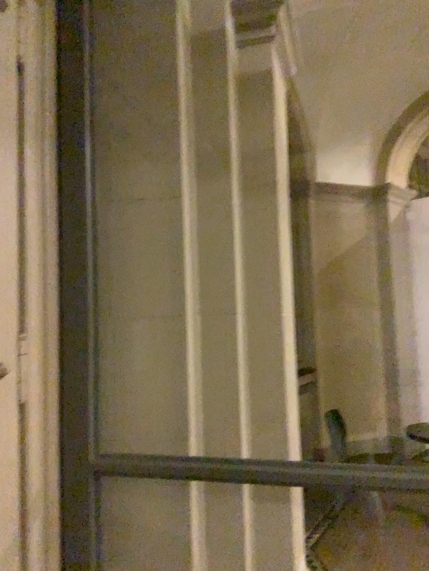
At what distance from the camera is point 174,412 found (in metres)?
1.98

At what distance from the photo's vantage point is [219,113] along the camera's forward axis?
2213mm

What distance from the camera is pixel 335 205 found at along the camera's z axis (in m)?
1.63

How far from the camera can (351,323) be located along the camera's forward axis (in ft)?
5.29

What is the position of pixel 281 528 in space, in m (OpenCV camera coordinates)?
(0.31, 1.15, 2.19)

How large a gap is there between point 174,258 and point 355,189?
0.80 meters

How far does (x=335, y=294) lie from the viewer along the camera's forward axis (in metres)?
1.64

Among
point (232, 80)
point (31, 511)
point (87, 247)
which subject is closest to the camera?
point (31, 511)

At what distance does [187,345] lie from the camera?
201 centimetres

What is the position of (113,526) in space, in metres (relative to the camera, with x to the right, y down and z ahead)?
(-0.41, 1.02, 1.95)

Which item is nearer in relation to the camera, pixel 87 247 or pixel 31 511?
pixel 31 511

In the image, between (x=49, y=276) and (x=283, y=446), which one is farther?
(x=283, y=446)

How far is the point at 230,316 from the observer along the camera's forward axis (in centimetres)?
212

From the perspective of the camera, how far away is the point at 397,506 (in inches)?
151

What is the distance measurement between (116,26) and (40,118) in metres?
0.64

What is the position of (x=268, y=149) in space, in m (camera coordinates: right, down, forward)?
(0.26, -0.63, 2.30)

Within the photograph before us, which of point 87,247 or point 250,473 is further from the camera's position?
point 87,247

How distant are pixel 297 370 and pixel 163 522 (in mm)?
845

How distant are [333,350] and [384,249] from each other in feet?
1.24

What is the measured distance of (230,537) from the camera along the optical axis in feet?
6.74

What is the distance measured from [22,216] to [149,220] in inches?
21.1

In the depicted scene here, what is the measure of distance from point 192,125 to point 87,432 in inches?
53.9

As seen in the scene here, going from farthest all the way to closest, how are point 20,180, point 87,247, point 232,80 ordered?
1. point 232,80
2. point 87,247
3. point 20,180
